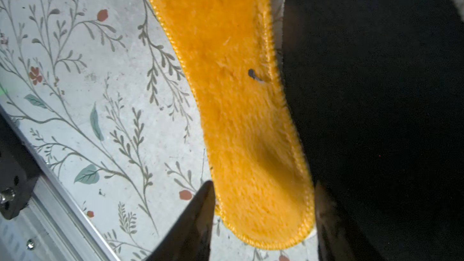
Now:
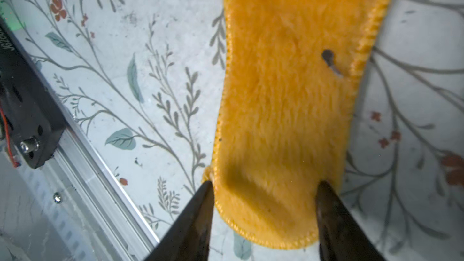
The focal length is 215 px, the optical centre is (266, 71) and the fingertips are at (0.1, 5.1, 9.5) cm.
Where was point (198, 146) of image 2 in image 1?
[146, 168]
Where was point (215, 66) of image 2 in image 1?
[152, 104]
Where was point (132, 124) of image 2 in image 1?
[95, 160]
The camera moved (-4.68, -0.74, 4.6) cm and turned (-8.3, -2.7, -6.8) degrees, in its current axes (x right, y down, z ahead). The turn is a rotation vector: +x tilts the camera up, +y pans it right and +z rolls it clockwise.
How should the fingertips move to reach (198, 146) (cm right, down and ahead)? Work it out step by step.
Match in image 1: (146, 168)
Lens distortion: small
Without the rotation = (146, 168) rotated by (8.3, 2.7, 6.8) degrees = (156, 118)
Disparity in x = 156 - 198 = -42 px
Pixels from centre = 156 - 266 = -110 px
Depth = (focal length * move right - pixels from centre * move ahead) / disparity = (215 * (-4.68) - (-110) * 4.6) / (-42) = (-1006.2 - (-506)) / (-42) = -500.2 / (-42) = 11.9 cm
Right of the camera ~ -3.8 cm
Down from the camera ~ 3.9 cm
Offset = (right, down, depth) - fingertips = (-3.8, 3.9, 11.9) - (0.1, 5.1, 9.5) = (-3.9, -1.2, 2.4) cm
Between the fingers? no
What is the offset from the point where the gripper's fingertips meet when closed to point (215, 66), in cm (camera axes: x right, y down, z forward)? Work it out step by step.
Match in image 1: (152, 104)
Lens distortion: small
Without the rotation = (152, 104) rotated by (8.3, 2.7, 6.8) degrees = (164, 60)
Disparity in x = 164 - 215 = -51 px
Pixels from centre = 164 - 266 = -102 px
Depth = (focal length * move right - pixels from centre * move ahead) / disparity = (215 * (-4.68) - (-102) * 4.6) / (-51) = (-1006.2 - (-469.2)) / (-51) = -537 / (-51) = 10.5 cm
Right of the camera = (x - centre x) * depth / focal length = (215 - 266) * 10.5 / 215 = -2.5 cm
Down from the camera = (y - centre y) * depth / focal length = (66 - 71) * 10.5 / 215 = -0.2 cm
Offset = (right, down, depth) - fingertips = (-2.5, -0.2, 10.5) - (0.1, 5.1, 9.5) = (-2.6, -5.3, 1.0) cm
Between the fingers? no
